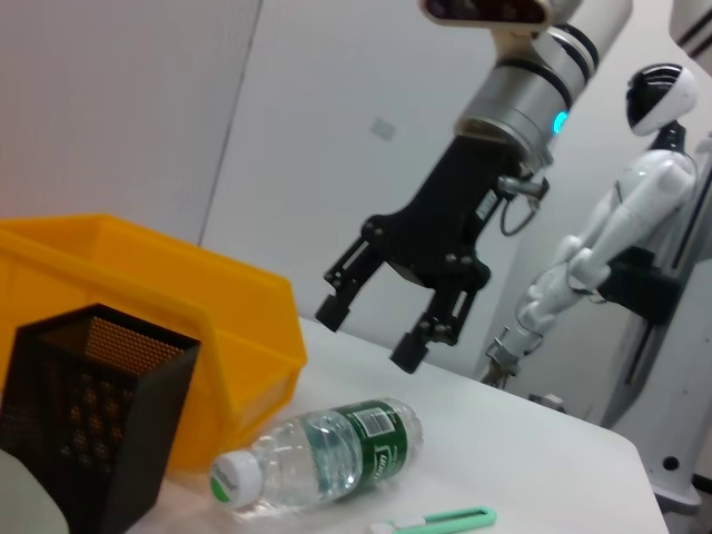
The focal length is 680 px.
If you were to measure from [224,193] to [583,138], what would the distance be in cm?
183.0

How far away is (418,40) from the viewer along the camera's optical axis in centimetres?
81.0

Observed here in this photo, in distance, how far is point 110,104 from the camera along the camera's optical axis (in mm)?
642

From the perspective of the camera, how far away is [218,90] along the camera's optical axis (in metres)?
0.823

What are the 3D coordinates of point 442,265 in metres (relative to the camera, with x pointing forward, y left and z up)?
(0.473, -0.065, 0.003)

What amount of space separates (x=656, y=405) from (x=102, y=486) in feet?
6.169

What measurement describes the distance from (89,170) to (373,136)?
34.3cm

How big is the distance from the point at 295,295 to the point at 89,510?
556 millimetres

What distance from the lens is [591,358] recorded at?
243.2 cm

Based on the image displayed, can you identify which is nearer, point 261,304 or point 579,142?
point 261,304

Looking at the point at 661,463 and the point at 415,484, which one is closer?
the point at 415,484

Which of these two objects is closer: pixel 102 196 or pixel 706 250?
pixel 102 196

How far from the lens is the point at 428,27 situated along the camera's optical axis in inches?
31.61

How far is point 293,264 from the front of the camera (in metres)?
0.886

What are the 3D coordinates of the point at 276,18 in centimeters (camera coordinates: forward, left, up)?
(84.0, 8.9, 31.0)

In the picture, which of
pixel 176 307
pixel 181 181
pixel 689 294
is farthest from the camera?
pixel 689 294

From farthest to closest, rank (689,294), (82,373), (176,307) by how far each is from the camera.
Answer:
(689,294), (176,307), (82,373)

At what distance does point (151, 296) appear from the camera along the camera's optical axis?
1.407ft

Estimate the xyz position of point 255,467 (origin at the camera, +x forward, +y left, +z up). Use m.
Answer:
(0.409, 0.056, -0.119)

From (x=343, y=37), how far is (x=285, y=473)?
1.885 feet

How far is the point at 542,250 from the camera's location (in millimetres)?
2491

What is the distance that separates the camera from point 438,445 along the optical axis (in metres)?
0.618

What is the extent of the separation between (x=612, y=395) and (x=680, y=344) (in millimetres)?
250
